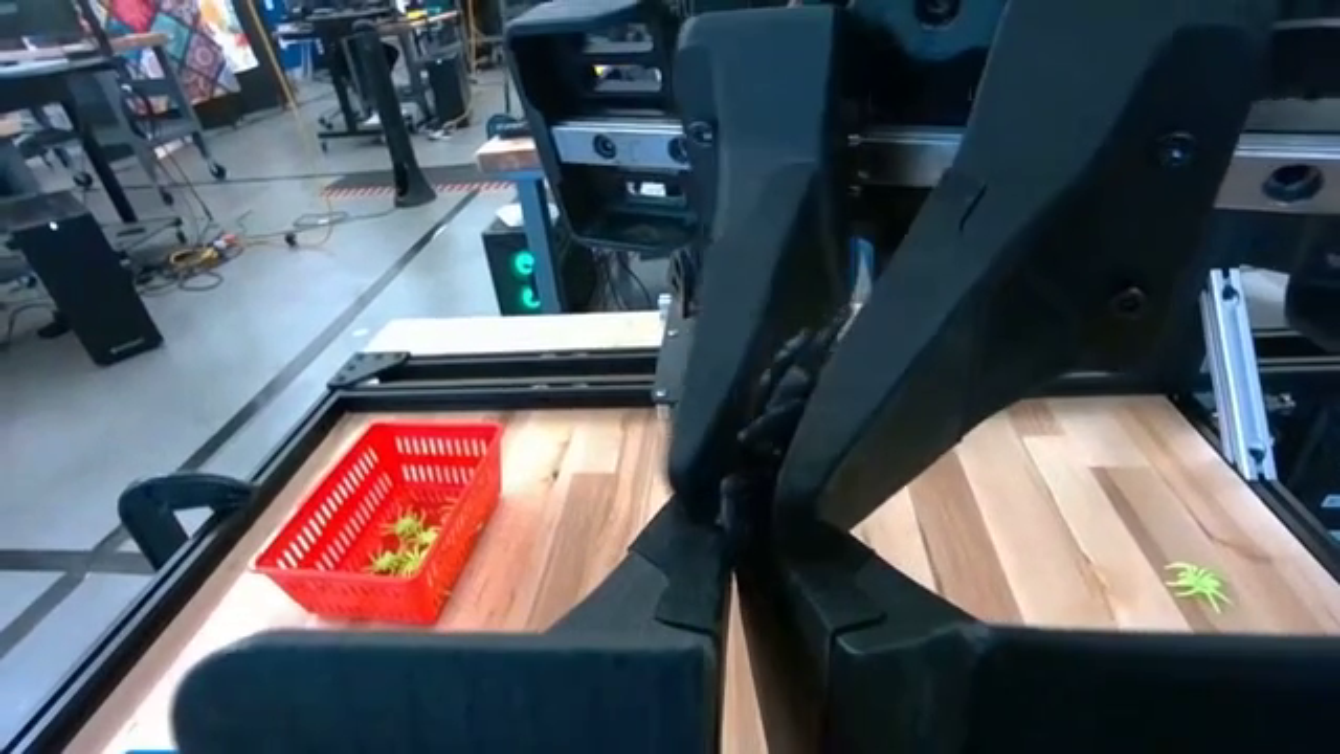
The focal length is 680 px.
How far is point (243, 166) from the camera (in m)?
4.97
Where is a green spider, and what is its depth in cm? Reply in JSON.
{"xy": [1198, 579], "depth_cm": 40.2}
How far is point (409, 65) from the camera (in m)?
5.02
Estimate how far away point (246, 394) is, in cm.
241.4
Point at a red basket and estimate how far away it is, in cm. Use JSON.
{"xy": [421, 470], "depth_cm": 53.2}
